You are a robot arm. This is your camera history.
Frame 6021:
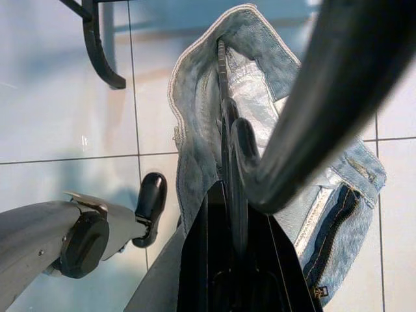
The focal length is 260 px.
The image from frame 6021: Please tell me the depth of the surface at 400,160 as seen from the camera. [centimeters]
Around 58.9 centimeters.
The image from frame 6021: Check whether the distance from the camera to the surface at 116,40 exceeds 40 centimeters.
Yes.
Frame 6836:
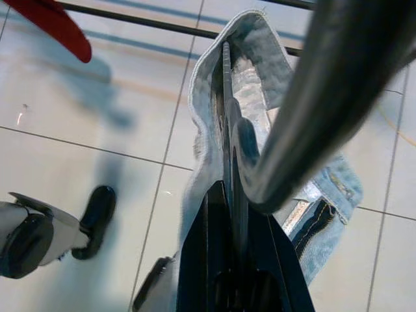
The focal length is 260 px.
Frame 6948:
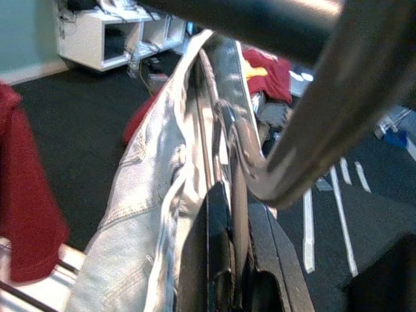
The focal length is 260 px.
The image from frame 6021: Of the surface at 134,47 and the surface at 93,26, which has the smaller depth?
The surface at 93,26.
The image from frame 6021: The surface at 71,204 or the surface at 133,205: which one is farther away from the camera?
The surface at 133,205.
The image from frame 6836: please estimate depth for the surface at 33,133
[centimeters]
Around 71.4 centimeters.
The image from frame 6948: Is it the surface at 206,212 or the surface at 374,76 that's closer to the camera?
The surface at 374,76.
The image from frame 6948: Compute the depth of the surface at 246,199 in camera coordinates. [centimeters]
Around 8.0 centimeters.
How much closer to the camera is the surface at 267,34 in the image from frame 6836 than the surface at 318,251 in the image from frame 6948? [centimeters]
88.9 centimeters.
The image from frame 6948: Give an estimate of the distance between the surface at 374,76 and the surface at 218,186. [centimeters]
Around 5.9 centimeters.
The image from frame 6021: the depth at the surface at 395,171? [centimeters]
Around 59.1 centimeters.
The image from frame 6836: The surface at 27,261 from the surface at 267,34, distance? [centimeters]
Around 43.5 centimeters.
